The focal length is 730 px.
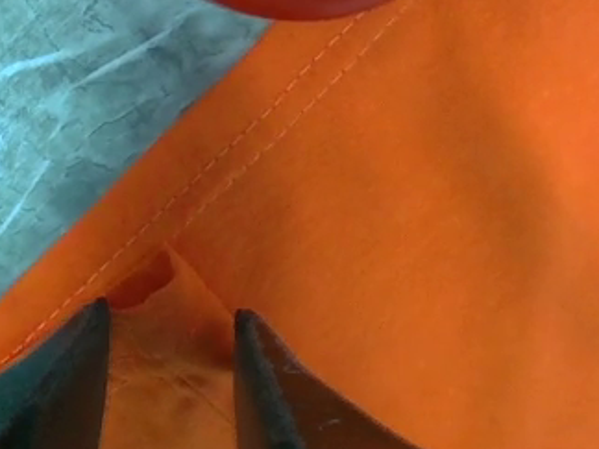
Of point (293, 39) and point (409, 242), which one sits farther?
point (409, 242)

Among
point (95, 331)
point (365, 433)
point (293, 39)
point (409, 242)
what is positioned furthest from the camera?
point (409, 242)

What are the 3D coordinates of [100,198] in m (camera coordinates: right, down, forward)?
(-0.042, -0.005, 0.149)

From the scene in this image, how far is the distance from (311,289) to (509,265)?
47mm

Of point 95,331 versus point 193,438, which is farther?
point 193,438

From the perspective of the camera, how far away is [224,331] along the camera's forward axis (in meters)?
0.162

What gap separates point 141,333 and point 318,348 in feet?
0.138

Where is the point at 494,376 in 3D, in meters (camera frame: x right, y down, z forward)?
(0.047, 0.037, 0.183)

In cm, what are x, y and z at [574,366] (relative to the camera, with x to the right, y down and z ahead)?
(6.7, 3.5, 18.8)

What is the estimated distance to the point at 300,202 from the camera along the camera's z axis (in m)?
0.158

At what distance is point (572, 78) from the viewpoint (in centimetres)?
16.4

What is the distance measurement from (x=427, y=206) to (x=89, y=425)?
0.087 meters

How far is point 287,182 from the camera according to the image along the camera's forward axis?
15.6 cm

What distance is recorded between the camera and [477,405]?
0.185m

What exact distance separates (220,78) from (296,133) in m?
0.020

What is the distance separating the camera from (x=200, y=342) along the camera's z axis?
0.160 meters

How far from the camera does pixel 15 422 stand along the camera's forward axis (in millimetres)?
82

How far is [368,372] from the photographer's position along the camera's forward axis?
17.5cm

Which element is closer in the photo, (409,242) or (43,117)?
(43,117)

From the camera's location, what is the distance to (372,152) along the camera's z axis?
158mm

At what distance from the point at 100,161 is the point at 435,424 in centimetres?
10.4

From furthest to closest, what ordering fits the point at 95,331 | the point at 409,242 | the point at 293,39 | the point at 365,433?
the point at 409,242, the point at 293,39, the point at 95,331, the point at 365,433
